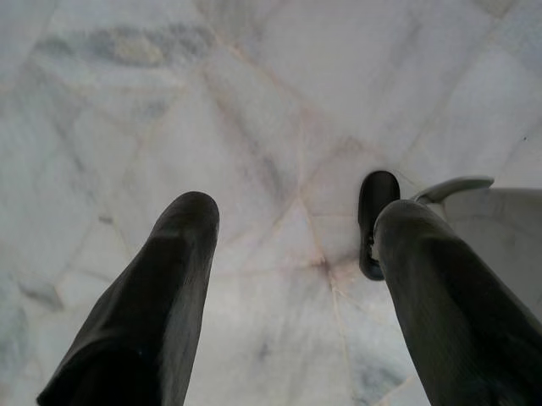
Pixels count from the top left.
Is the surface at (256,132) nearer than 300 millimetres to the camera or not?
no
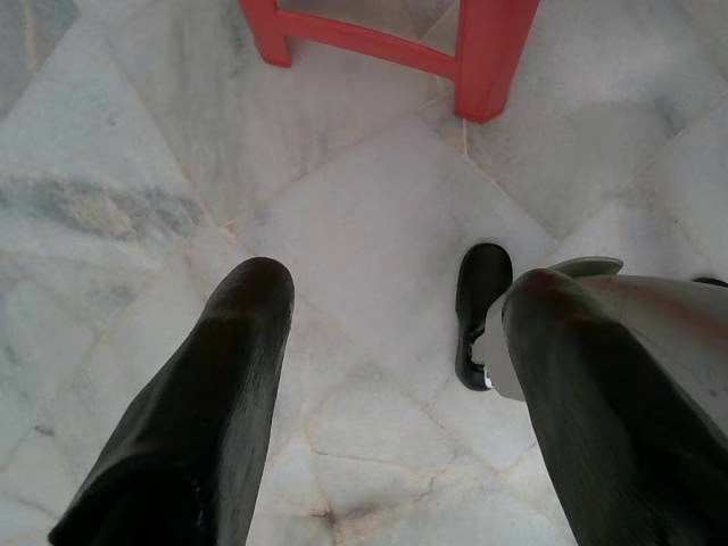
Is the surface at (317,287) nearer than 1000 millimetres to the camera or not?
yes
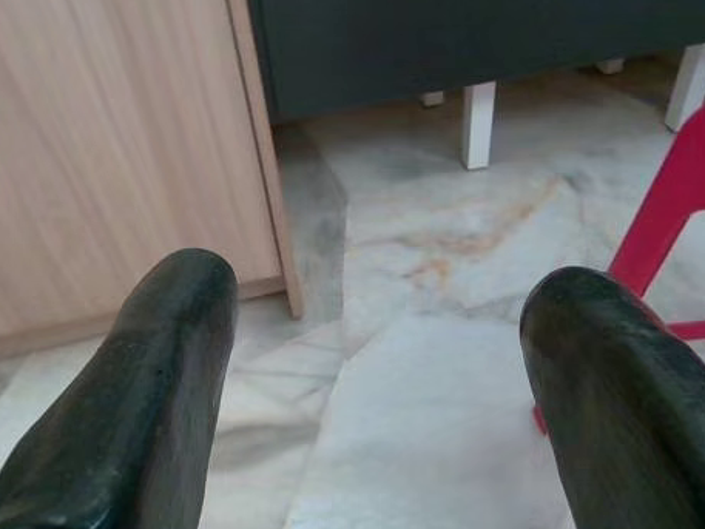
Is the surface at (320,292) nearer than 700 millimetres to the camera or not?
no
